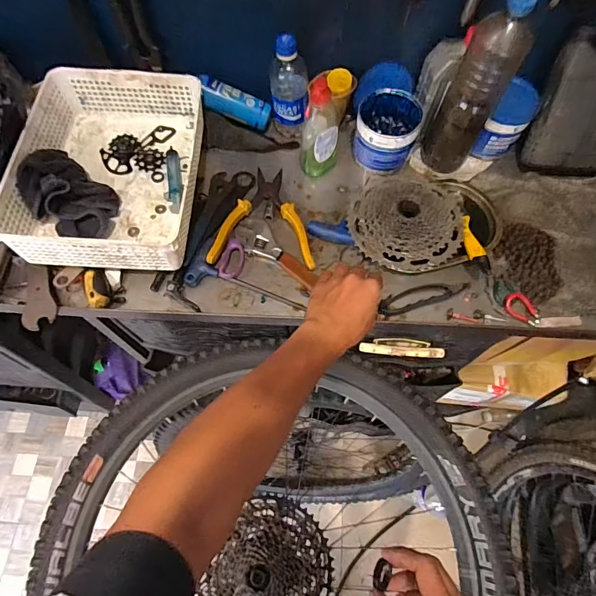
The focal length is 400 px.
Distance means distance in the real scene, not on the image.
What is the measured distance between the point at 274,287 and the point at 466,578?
49.2 centimetres

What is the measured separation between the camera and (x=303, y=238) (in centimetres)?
62.9

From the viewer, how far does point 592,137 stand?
2.097 feet

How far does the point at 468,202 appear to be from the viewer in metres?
0.65

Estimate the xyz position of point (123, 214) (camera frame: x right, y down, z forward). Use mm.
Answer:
(-274, -130, 635)

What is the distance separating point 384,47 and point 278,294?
1.408ft

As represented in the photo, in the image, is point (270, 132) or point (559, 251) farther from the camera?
point (270, 132)

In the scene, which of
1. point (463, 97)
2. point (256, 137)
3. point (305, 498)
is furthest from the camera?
point (305, 498)

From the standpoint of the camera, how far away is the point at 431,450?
620 millimetres

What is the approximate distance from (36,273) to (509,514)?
4.298 ft

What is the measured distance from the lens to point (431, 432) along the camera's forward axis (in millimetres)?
627

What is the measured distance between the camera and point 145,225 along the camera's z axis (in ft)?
2.08

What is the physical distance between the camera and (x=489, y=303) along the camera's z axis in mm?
597

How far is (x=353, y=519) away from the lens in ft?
3.90

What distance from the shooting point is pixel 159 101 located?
2.282 ft

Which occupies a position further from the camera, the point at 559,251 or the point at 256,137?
the point at 256,137

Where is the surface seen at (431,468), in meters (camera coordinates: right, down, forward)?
(0.204, 0.261, 0.615)

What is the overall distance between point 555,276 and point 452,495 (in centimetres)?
35.9

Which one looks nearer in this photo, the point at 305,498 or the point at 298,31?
the point at 298,31

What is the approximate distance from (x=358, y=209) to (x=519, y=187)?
28.4 centimetres

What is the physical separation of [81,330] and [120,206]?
628mm

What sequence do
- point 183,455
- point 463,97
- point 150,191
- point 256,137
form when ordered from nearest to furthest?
point 183,455
point 463,97
point 150,191
point 256,137

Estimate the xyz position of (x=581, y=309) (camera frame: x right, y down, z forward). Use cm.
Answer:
(41.3, 1.7, 58.9)
